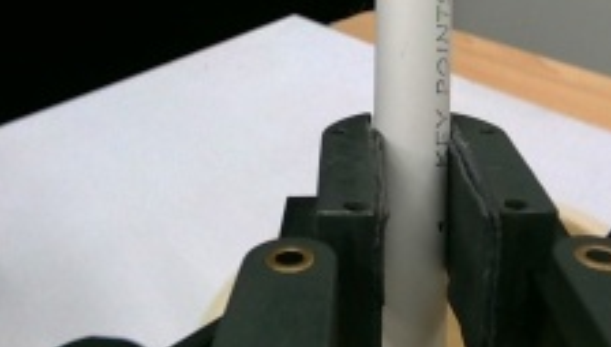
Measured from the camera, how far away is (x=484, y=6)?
1602mm

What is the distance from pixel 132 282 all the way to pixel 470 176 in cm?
22.2

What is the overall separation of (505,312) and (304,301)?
0.028 meters

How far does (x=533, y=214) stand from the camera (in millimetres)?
72

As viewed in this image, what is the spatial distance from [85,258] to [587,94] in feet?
1.070

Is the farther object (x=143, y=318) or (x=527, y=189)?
(x=143, y=318)

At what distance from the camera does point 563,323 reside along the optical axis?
64 mm

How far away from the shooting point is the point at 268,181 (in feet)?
1.064

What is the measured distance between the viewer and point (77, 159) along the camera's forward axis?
372mm

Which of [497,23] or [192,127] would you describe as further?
[497,23]

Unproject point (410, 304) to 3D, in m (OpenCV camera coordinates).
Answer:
(0.017, 0.020, 0.094)

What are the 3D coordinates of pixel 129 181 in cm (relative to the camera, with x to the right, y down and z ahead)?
(-9.8, 0.4, 34.5)

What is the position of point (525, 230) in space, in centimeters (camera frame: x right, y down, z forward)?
(2.7, 0.7, 7.3)

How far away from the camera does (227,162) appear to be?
0.345 meters

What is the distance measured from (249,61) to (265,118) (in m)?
0.094

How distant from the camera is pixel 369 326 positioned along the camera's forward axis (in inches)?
3.07

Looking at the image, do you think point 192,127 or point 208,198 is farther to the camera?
point 192,127

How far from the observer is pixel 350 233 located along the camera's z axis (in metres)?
0.075

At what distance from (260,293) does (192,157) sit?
29.6cm

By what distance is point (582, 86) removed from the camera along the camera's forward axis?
1.309 ft

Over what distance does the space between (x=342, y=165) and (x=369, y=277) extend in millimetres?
18

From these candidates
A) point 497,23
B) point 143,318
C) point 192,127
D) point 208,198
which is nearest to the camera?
point 143,318

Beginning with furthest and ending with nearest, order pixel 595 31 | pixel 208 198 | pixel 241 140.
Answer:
pixel 595 31 → pixel 241 140 → pixel 208 198
